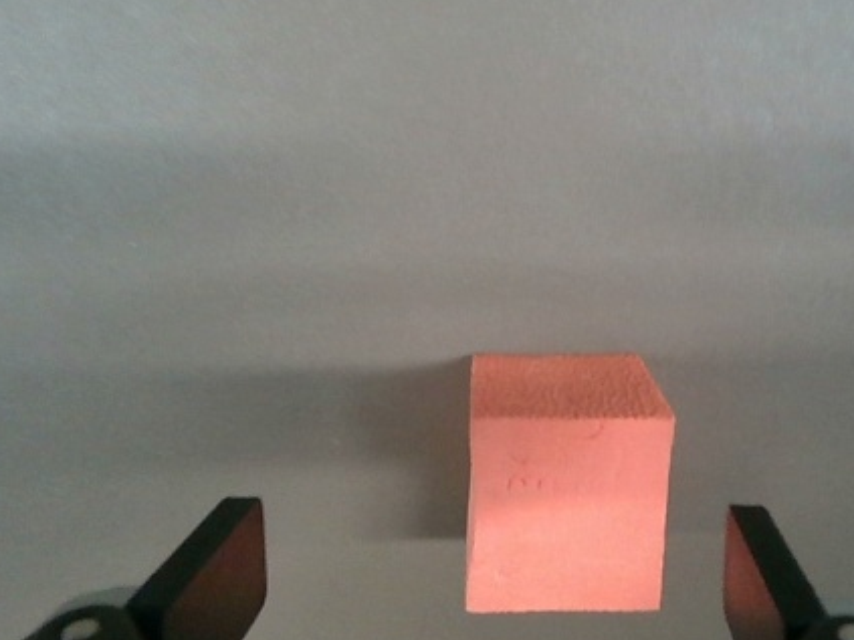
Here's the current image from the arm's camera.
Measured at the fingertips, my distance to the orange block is 0.060 m.
